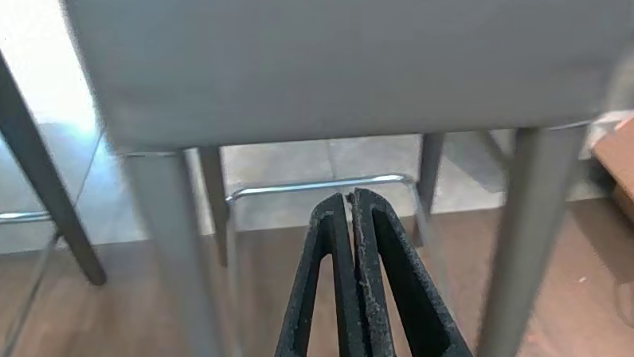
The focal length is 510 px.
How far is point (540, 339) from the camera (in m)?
0.896
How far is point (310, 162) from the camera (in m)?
1.301
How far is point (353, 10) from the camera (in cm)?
32.8
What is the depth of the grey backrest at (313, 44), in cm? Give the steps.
True span: about 37.3 cm
Edges: (77, 44), (623, 44)
Apparent span = 623 - 77 = 546 px
Distance = focal length * true span / apparent span = 510 * 37.3 / 546 = 34.8 cm
